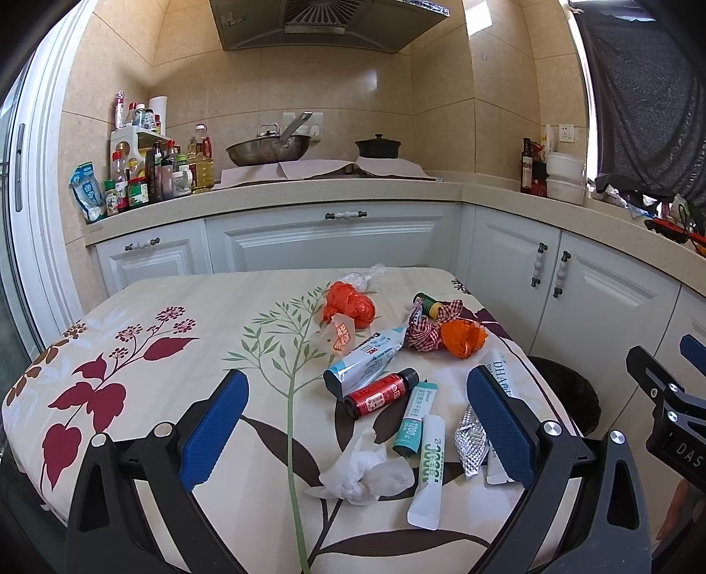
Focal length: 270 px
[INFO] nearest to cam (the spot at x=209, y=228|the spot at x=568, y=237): The spot at x=568, y=237
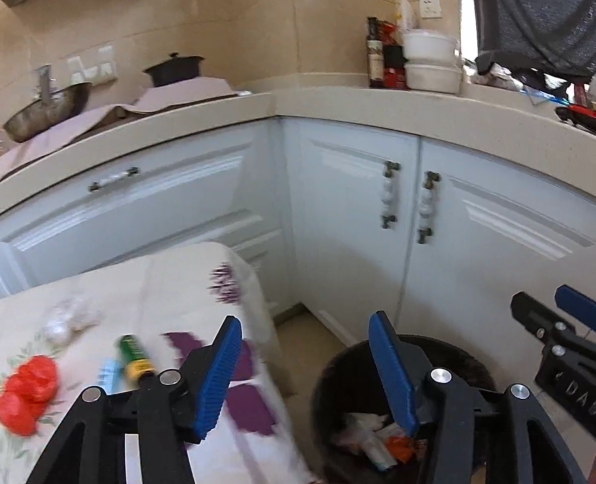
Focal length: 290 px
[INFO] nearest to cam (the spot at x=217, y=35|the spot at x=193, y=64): The spot at x=193, y=64
